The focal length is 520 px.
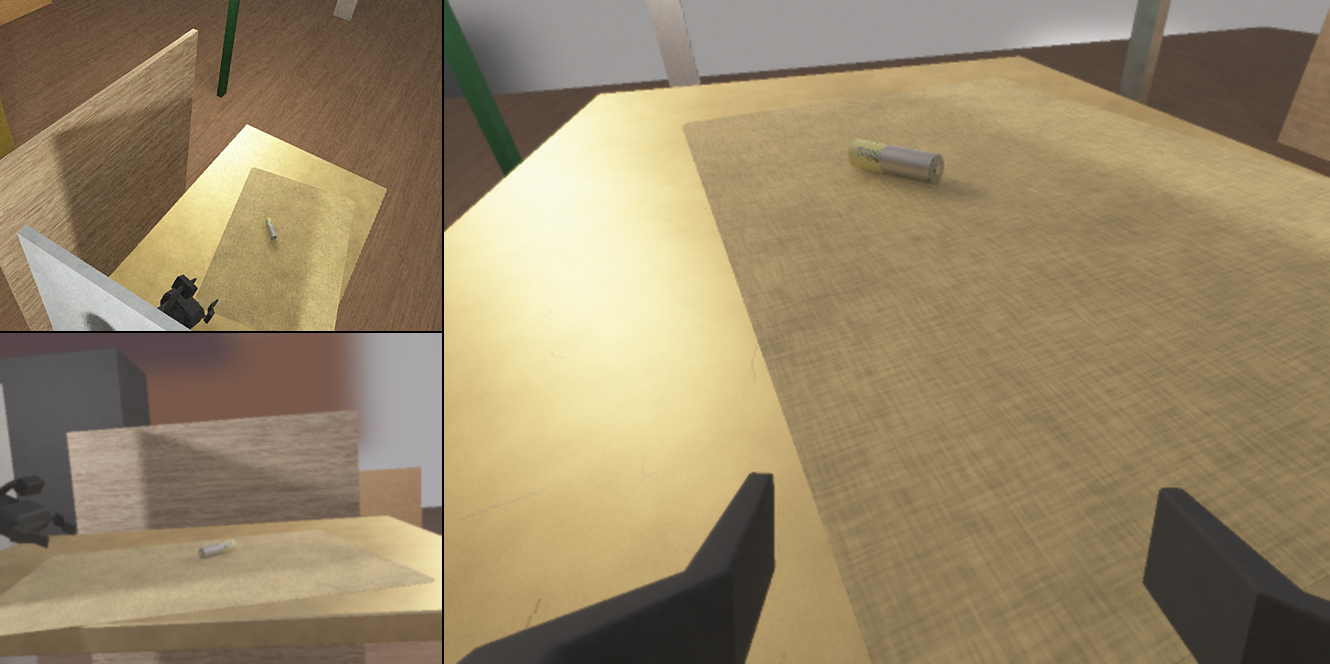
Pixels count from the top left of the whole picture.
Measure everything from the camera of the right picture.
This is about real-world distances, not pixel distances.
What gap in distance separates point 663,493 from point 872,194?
0.726ft

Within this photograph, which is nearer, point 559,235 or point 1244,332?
point 1244,332

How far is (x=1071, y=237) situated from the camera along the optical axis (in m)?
0.260

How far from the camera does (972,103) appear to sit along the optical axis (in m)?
0.487

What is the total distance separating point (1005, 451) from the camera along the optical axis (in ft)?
0.504

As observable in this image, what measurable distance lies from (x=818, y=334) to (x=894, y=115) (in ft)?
1.074

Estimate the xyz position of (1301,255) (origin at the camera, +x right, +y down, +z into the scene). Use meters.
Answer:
(0.189, -0.035, 0.236)

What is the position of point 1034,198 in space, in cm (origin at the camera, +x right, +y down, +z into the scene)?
(8.6, -7.8, 30.2)

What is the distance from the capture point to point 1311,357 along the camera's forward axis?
18.1cm

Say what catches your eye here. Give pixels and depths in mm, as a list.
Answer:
- battery [895,161]: 327 mm

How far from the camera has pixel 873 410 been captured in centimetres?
17.0

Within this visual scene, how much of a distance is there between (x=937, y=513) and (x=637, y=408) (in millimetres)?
108

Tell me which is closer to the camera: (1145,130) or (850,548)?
(850,548)

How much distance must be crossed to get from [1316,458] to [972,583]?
106 mm

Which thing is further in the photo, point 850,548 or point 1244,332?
point 1244,332

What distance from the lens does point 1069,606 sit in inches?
4.63

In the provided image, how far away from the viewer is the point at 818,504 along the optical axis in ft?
0.467

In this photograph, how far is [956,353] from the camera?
0.191 metres
